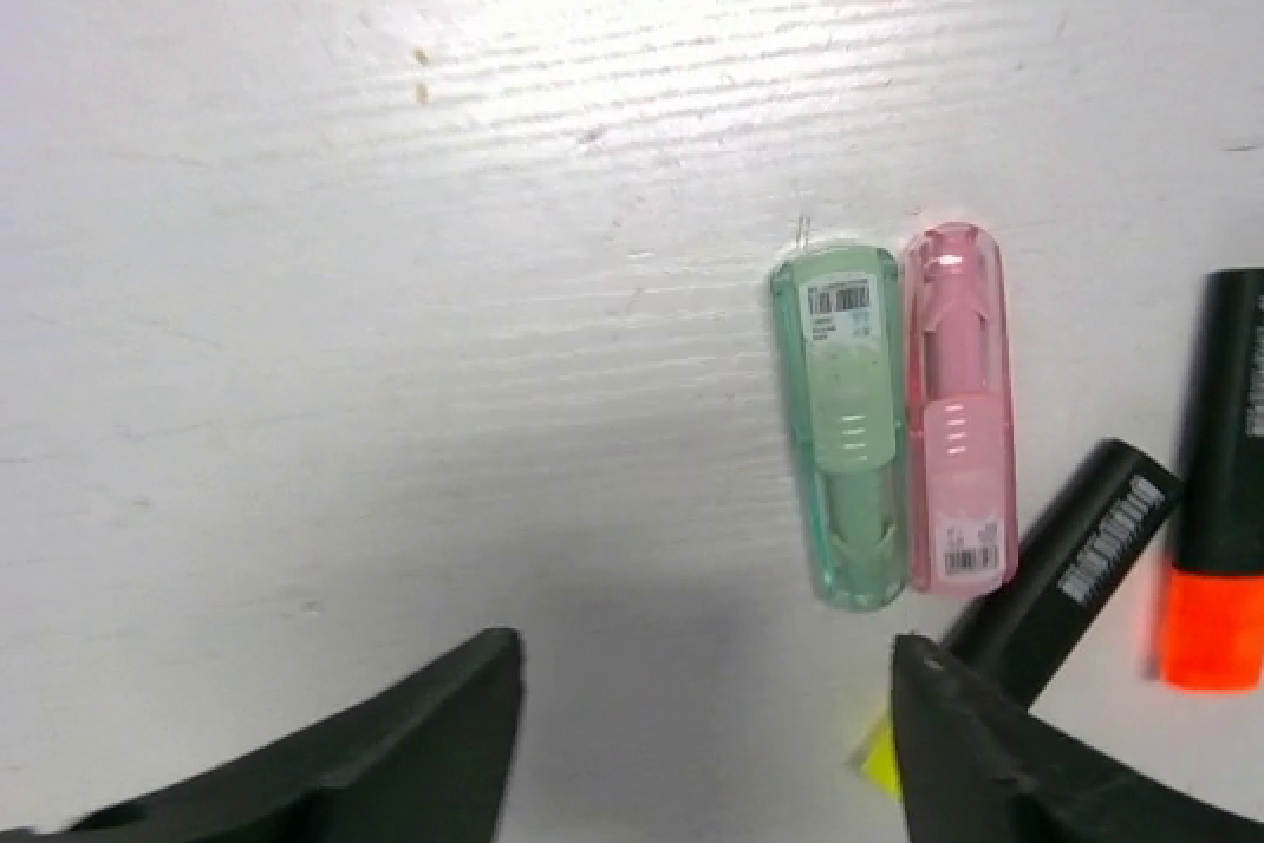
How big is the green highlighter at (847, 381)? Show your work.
Physical size ~ 8.6 cm
Opposite edges: (830, 246), (878, 608)
Size in the image = sqrt((878 - 830)**2 + (608 - 246)**2) = 365 px
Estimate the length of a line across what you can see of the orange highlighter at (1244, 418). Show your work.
Physical size ~ 10.4 cm
Opposite edges: (1210, 691), (1263, 270)
Size in the image = sqrt((1263 - 1210)**2 + (691 - 270)**2) = 424 px
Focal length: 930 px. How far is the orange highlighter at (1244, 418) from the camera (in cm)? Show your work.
Depth = focal length * physical size / size in the image = 930 * 10.4 / 424 = 22.8 cm
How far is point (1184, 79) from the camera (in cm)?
20.1
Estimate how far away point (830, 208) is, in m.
0.201
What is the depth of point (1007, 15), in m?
0.193
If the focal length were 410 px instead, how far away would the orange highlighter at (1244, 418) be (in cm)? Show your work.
Depth = focal length * physical size / size in the image = 410 * 10.4 / 424 = 10.1 cm
